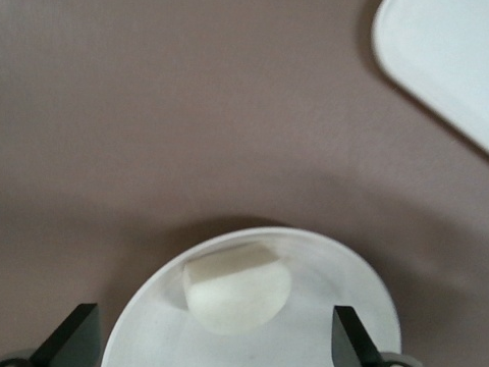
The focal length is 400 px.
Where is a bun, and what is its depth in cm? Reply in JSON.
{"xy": [237, 285], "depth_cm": 25.7}
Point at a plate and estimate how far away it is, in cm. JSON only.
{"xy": [156, 359], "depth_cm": 25.6}
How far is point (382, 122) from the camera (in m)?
0.268
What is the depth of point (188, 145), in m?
0.243
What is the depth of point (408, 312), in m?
0.298
